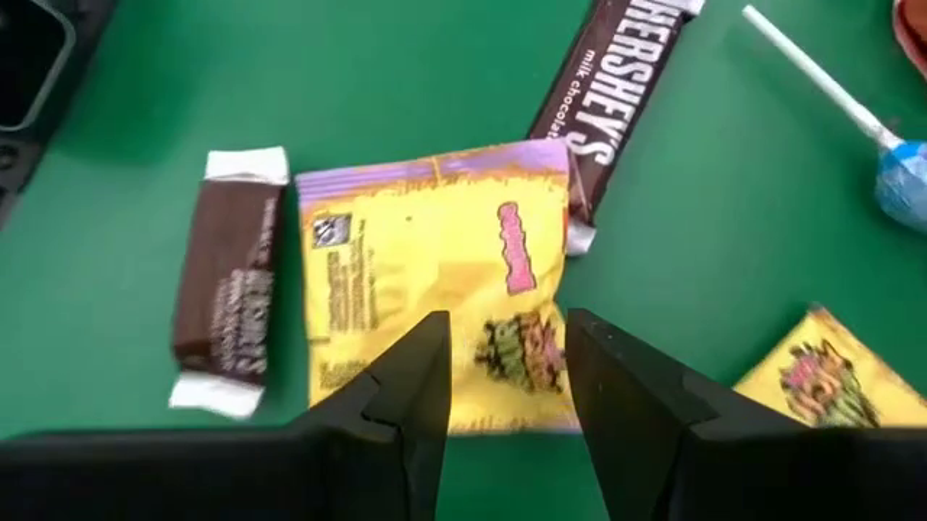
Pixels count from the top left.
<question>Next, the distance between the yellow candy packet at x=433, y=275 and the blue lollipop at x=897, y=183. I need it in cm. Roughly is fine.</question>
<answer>The distance is about 12 centimetres.</answer>
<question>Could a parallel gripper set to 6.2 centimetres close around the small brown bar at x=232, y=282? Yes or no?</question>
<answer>Yes.</answer>
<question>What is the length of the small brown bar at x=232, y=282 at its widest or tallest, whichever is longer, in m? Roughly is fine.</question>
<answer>0.08 metres, roughly.</answer>
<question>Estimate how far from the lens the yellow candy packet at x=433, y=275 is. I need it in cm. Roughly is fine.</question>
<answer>12 centimetres or so.</answer>
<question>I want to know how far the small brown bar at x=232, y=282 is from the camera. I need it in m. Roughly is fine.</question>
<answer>Roughly 0.13 metres from the viewpoint.</answer>
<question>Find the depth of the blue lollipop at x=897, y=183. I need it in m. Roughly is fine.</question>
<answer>0.11 metres from the camera.</answer>
